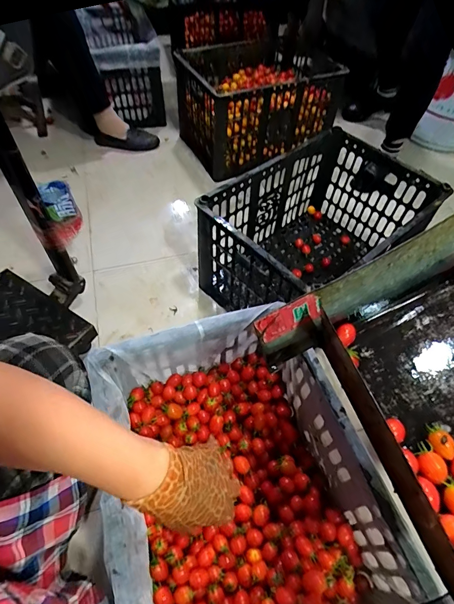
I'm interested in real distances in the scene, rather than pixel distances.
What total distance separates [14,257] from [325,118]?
1.119 meters

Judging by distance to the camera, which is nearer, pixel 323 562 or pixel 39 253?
pixel 323 562

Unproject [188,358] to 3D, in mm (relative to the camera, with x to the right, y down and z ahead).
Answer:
(-68, 99, 613)

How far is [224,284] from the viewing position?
90.3cm

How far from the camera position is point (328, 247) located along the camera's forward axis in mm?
1033

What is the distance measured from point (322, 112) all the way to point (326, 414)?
107.1 centimetres

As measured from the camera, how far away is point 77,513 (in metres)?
0.409

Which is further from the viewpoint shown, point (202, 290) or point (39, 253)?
point (39, 253)

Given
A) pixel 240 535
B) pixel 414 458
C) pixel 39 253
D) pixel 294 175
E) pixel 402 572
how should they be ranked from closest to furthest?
pixel 414 458 → pixel 402 572 → pixel 240 535 → pixel 294 175 → pixel 39 253

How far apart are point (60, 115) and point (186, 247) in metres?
0.767

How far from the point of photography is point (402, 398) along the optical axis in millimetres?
387

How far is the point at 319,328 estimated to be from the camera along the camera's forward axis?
41.7cm

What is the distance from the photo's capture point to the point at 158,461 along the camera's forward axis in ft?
0.972

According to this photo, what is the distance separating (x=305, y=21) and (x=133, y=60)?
1.194 meters

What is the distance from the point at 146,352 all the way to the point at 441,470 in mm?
411

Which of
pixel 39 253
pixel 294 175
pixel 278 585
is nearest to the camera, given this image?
pixel 278 585

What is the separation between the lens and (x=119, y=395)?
0.514 m

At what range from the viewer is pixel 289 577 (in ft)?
1.592

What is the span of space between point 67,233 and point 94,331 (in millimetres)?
224

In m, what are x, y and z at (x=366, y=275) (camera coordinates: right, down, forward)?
(0.153, -0.029, 0.385)

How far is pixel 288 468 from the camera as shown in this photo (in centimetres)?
58.8

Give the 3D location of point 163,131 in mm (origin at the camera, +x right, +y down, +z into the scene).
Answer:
(-247, -671, 1374)

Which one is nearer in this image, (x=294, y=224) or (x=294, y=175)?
(x=294, y=175)
